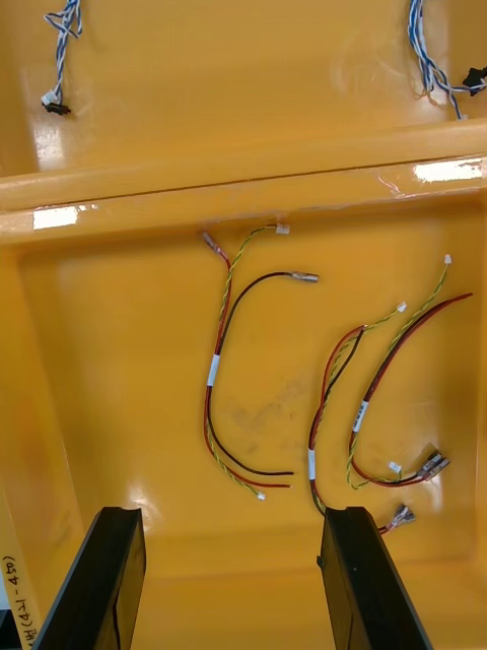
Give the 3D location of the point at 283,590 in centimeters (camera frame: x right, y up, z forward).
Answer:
(3.7, -20.4, 30.4)

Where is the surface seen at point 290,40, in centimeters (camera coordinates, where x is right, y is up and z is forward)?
(3.2, 16.4, 22.9)

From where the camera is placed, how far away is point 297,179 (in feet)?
0.611

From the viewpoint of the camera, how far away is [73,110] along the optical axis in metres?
0.239

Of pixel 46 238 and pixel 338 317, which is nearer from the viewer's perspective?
pixel 46 238

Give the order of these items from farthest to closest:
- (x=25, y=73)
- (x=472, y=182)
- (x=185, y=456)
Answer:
(x=185, y=456) → (x=25, y=73) → (x=472, y=182)

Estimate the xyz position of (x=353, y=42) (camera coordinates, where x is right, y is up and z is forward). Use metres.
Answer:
(0.069, 0.163, 0.229)

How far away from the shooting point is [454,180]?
185 mm

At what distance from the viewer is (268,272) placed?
10.25 inches

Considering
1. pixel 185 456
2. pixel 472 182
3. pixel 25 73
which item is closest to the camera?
pixel 472 182

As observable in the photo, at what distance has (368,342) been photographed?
271 mm

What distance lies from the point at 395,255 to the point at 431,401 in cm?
10.7

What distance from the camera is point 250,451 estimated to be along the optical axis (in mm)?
291

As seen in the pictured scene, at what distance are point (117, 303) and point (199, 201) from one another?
108 mm

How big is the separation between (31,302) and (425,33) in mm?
292

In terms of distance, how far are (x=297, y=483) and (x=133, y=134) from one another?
0.263 metres

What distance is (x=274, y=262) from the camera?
25.9cm

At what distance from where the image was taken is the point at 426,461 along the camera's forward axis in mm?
290

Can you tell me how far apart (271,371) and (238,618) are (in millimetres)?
182

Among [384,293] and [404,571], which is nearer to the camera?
[384,293]

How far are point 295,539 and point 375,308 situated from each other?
18.8 cm

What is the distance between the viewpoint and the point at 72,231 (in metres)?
0.194

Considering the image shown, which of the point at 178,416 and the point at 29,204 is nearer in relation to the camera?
the point at 29,204
